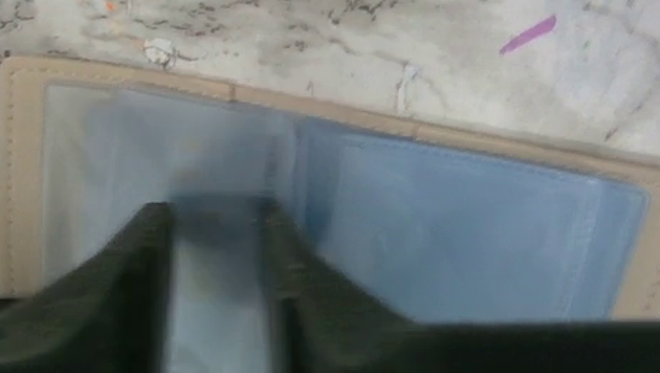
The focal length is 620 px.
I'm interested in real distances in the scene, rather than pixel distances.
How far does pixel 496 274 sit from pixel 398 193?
1.14 inches

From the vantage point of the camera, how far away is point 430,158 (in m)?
0.142

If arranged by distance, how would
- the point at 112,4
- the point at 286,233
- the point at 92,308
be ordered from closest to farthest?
the point at 92,308 → the point at 286,233 → the point at 112,4

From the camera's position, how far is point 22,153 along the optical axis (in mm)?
156

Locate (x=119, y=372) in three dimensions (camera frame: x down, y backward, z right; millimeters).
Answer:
(25, -82, -29)

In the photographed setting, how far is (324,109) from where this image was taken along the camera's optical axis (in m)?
0.144

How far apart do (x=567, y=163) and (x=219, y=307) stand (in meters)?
0.090

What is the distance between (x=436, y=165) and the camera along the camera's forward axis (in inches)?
5.61

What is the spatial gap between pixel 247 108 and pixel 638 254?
9.2 cm

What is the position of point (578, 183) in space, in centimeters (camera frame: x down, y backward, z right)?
(-0.1, -14.1, 5.2)

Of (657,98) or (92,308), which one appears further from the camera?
(657,98)

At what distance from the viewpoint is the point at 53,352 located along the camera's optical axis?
0.199 feet

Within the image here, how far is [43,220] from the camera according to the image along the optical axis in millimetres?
162

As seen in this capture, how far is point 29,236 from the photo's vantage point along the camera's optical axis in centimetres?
16.4

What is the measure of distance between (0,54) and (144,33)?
42 millimetres

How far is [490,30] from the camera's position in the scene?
13.3 centimetres

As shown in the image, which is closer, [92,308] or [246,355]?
[92,308]

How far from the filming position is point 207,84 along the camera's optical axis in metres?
0.145

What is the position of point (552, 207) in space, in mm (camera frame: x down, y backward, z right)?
(4, -143, 48)

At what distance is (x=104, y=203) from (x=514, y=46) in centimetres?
10.6

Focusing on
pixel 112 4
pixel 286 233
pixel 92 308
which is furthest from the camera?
pixel 112 4

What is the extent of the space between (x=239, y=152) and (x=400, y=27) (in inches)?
1.86
